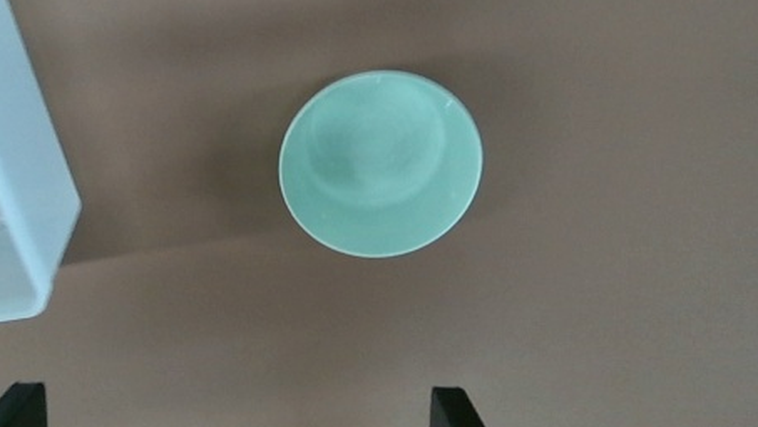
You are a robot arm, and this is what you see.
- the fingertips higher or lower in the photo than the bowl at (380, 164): Lower
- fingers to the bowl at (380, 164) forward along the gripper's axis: 27.6 cm
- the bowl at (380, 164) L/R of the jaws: Right
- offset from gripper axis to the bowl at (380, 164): 7.5 cm to the right, 2.9 cm up
